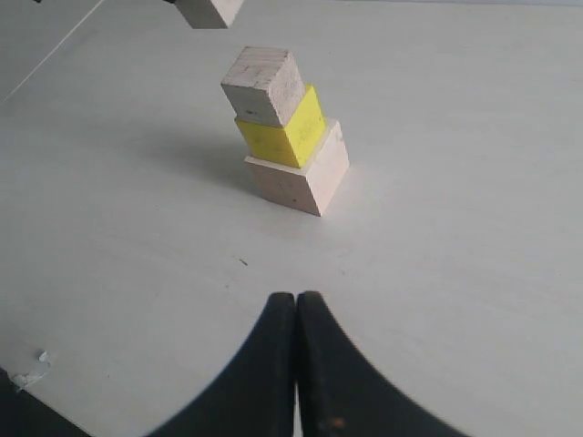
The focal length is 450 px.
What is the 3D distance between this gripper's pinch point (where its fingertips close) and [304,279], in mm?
367

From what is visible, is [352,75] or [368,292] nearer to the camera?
[368,292]

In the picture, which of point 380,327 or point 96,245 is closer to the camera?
point 380,327

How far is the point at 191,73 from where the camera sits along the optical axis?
76.1 centimetres

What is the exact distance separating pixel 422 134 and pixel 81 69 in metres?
0.663

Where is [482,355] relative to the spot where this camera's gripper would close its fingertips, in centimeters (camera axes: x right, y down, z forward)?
(16.6, 10.1, 27.5)

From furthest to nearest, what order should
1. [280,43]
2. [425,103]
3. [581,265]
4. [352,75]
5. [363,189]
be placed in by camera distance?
[280,43], [352,75], [425,103], [363,189], [581,265]

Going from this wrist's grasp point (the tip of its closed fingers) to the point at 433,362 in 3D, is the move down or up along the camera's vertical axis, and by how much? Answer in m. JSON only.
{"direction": "down", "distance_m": 0.110}

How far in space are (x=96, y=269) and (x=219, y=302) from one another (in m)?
0.185

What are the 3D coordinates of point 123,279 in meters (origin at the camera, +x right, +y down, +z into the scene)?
(-0.203, 0.096, 0.548)

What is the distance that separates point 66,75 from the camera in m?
0.867

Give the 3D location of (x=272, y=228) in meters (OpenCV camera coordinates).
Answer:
(-0.021, 0.032, 0.532)

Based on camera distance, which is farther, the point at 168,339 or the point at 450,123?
the point at 450,123

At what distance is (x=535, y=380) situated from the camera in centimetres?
37.4

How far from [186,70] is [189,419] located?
76.6cm

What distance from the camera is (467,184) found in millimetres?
495

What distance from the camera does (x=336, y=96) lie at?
633 mm

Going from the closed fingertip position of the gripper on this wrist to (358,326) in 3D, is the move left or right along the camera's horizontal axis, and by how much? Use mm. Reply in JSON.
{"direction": "right", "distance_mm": 65}

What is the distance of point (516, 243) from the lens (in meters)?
0.443

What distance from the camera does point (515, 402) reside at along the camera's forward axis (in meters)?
0.369

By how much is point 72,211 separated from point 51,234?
0.134 ft

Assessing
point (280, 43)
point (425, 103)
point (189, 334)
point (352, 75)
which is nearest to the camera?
point (189, 334)

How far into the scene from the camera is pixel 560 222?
44.3 centimetres

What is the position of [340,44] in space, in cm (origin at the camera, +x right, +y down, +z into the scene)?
(7.7, -24.3, 69.8)

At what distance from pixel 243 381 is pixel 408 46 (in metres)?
0.653

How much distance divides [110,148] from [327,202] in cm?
37.7

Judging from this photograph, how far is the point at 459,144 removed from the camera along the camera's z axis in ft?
1.733
